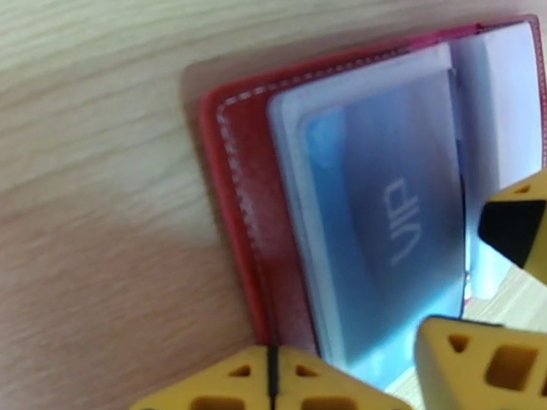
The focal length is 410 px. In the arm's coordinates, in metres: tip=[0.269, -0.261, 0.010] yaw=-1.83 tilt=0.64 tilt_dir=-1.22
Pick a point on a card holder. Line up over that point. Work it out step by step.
Card holder: at (251, 192)
Where the gripper would land: (266, 354)
Offset right in the image: about -0.008 m
Offset up in the image: about 0.043 m
Image right, in the arm's axes = (cos(yaw), sin(yaw)) = (cos(-1.83), sin(-1.83)) = (-0.256, -0.967)
Image up, in the arm's axes = (-sin(yaw), cos(yaw)) = (0.967, -0.256)
Move = offset right * image right + offset up * image up = -0.008 * (-0.256, -0.967) + 0.043 * (0.967, -0.256) = (0.044, -0.003) m
Target = tip + move = (0.269, -0.261) + (0.044, -0.003) = (0.313, -0.264) m
Length of the move = sqrt(0.044^2 + (-0.003)^2) = 0.044 m
Lined up before the move (within 0.02 m)? 0.044 >= 0.02, so no
